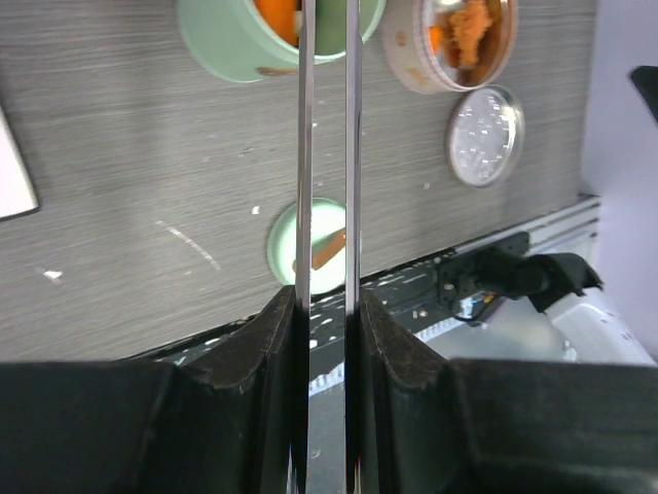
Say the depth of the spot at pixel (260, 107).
15.7 in
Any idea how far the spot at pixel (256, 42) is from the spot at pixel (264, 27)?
0.7 in
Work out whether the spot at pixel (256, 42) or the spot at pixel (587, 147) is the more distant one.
The spot at pixel (587, 147)
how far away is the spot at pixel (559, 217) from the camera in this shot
27.5 in
